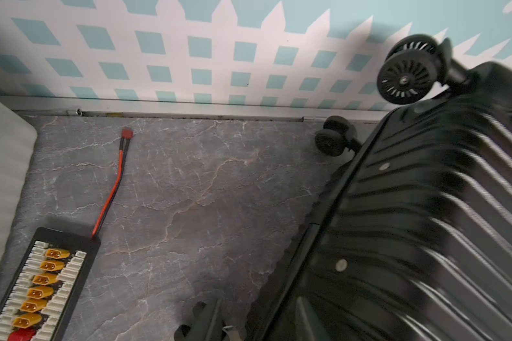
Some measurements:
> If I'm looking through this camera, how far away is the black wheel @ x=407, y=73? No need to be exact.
0.22 m
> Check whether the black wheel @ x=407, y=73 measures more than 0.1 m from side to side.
no
